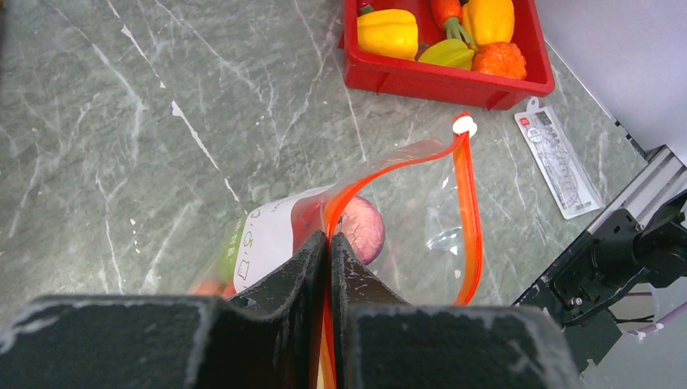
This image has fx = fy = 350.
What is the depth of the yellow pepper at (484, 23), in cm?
49.1
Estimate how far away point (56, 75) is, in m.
0.38
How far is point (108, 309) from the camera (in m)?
0.03
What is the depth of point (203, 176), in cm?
38.7
